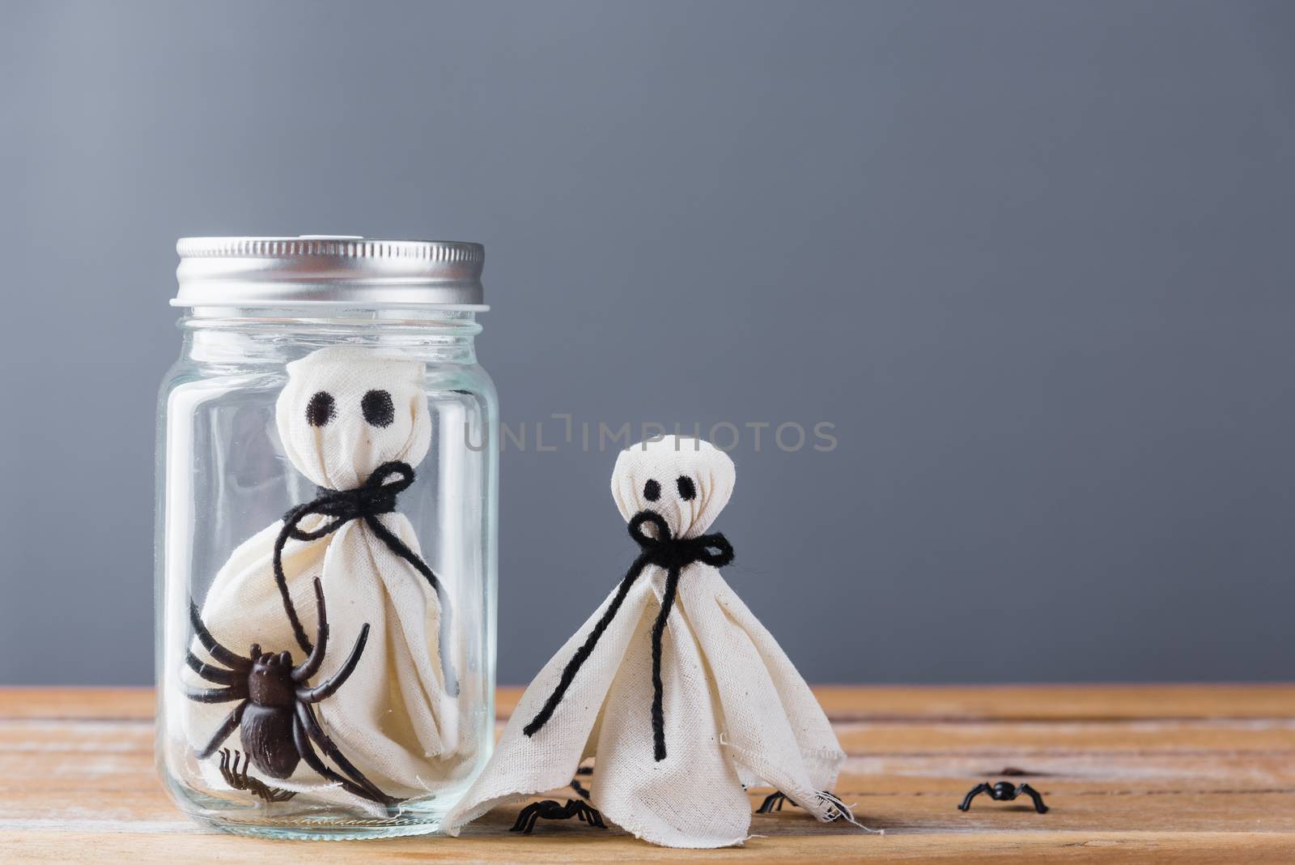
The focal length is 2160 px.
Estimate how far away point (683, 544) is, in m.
0.51
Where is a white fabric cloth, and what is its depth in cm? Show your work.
Position in the image: (354, 583)
Endpoints: (330, 350), (350, 800)
Span in the image = √((350 − 330)² + (800 − 350)²) = 450 px
True span ≈ 10.4 cm
Depth = focal length × true span / span in the image = 2160 × 10.4 / 450 = 49.9 cm
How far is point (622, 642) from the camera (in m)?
0.51
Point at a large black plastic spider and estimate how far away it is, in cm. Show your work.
Position in the image: (278, 706)
Endpoints: (189, 618), (388, 807)
Span in the image = √((388 − 189)² + (807 − 618)²) = 274 px
True span ≈ 6.2 cm
Depth = focal length × true span / span in the image = 2160 × 6.2 / 274 = 48.9 cm
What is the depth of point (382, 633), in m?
0.50
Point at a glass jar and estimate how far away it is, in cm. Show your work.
Position in the image: (327, 538)
Endpoints: (321, 833), (332, 237)
Span in the image = √((332 − 321)² + (833 − 237)²) = 596 px
True span ≈ 13.8 cm
Depth = focal length × true span / span in the image = 2160 × 13.8 / 596 = 50.0 cm
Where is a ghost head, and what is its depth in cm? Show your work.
Position in the image: (353, 415)
Endpoints: (278, 430), (426, 399)
Span in the image = √((426 − 278)² + (430 − 399)²) = 151 px
True span ≈ 3.5 cm
Depth = focal length × true span / span in the image = 2160 × 3.5 / 151 = 50.1 cm
